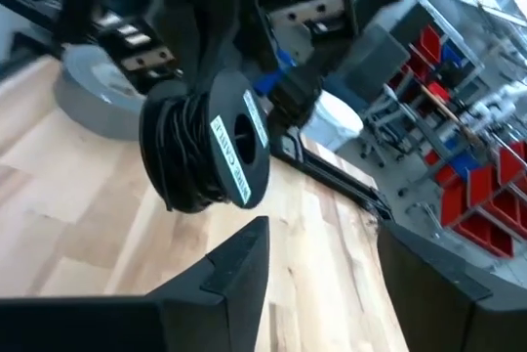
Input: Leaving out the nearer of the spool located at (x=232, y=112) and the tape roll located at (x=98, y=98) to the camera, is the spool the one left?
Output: no
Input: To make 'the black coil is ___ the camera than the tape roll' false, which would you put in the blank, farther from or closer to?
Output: farther from
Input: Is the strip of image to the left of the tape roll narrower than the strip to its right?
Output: yes
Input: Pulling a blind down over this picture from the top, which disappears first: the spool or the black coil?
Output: the spool
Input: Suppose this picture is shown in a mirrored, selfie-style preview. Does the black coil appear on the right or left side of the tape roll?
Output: left
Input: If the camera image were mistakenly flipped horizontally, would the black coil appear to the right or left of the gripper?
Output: right
